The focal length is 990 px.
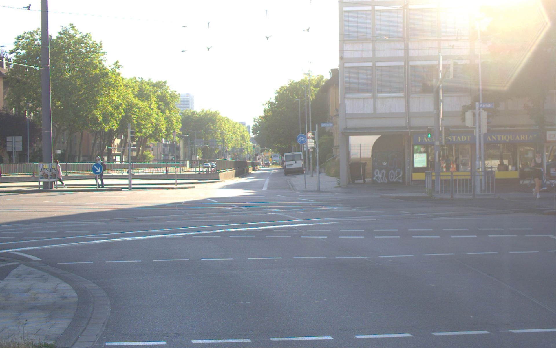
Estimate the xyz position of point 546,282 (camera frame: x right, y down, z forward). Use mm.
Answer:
(3325, 1369, 12191)

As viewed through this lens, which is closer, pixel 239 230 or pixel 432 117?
pixel 239 230

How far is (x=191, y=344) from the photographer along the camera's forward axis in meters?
8.14

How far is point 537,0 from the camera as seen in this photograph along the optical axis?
4859 cm

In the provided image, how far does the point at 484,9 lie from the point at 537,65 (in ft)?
19.2

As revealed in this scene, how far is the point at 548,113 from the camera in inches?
1966

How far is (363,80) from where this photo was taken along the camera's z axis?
55.2m

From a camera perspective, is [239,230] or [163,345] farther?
[239,230]

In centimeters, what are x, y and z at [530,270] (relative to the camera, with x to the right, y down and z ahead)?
(344, 135, 1346)

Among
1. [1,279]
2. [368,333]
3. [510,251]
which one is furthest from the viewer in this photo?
[510,251]

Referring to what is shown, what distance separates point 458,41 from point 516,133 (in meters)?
6.06

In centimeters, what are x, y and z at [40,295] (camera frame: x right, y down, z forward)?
(-266, 139, 1117)

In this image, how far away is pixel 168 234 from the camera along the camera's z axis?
19886 mm

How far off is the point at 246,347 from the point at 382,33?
4821 centimetres

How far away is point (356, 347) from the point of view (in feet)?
26.6

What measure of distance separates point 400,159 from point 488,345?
5050 centimetres

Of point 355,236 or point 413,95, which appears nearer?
point 355,236

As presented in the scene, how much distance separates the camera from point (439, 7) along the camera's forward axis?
179 feet

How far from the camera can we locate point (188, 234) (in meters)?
19.9

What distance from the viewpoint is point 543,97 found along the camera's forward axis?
166 ft

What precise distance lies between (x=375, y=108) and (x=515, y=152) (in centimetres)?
1115

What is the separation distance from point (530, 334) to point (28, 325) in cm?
447

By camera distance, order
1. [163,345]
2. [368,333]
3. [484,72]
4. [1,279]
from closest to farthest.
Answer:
[163,345] → [368,333] → [1,279] → [484,72]
